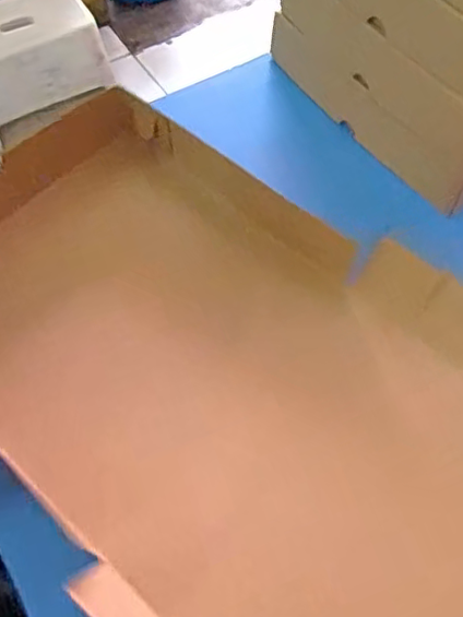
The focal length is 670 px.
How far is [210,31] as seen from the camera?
172.5 centimetres

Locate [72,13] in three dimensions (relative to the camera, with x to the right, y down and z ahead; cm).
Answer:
(-34.5, -63.9, 139.7)

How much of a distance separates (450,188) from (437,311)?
10.1cm

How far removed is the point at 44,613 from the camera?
378 millimetres

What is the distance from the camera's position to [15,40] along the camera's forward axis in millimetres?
1379

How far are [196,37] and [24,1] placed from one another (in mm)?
475

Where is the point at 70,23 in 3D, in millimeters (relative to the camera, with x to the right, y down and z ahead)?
(-344, -607, 1378)

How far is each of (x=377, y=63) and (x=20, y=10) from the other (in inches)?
45.87

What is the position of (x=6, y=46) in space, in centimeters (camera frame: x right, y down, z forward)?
(-47.7, -55.6, 138.7)

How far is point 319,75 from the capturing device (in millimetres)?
532

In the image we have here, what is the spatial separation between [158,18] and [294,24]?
138.3 cm

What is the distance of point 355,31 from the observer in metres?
0.469

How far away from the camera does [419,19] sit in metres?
0.426

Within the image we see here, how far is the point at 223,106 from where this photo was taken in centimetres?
61.4

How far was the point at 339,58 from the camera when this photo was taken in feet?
1.643

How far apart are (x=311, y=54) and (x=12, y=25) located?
1.081 m

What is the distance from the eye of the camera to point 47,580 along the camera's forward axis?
1.267 feet

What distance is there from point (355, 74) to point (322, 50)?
0.124 feet
